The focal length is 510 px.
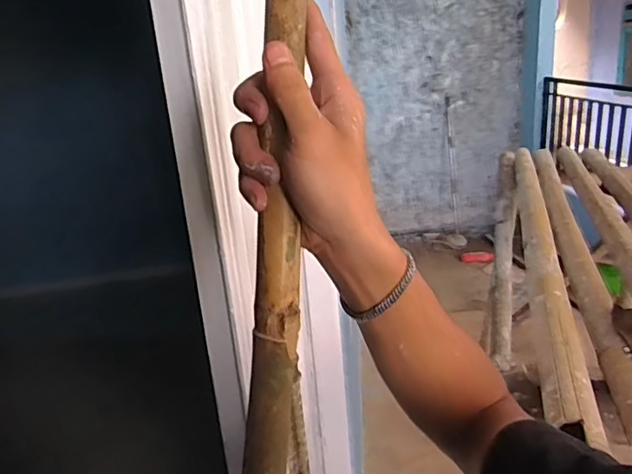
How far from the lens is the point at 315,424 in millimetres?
1234

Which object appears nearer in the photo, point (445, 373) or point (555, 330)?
point (445, 373)

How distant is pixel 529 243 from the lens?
45.45 inches

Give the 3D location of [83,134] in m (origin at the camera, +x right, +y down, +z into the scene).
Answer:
(-1.103, -0.498, 2.564)

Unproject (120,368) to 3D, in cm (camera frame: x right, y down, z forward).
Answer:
(-82.8, 56.3, 235.6)

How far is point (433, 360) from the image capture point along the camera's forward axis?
37.9 cm

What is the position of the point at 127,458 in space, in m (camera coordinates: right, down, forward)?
(-0.739, 0.883, 2.203)

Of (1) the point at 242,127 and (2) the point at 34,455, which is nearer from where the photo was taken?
(1) the point at 242,127

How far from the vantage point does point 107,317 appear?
97.39 inches

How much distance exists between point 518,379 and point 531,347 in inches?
3.70

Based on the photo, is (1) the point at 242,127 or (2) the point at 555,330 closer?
(1) the point at 242,127

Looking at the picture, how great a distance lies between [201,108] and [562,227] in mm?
1097

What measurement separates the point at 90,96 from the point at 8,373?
128.8 cm

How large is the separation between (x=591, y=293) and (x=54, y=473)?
202.0 cm

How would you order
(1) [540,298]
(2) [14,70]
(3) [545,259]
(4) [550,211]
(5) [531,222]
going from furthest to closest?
(2) [14,70]
(4) [550,211]
(5) [531,222]
(3) [545,259]
(1) [540,298]

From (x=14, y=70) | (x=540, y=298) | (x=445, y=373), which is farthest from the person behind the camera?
(x=14, y=70)

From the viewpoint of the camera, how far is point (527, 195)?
148.5 cm

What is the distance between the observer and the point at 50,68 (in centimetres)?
240.8

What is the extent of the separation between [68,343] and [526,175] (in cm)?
220.4

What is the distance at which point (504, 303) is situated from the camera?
1617 millimetres

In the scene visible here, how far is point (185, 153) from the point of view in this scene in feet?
1.509

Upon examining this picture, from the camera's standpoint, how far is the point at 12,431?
2.111 meters

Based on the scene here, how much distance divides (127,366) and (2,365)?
22.05 inches
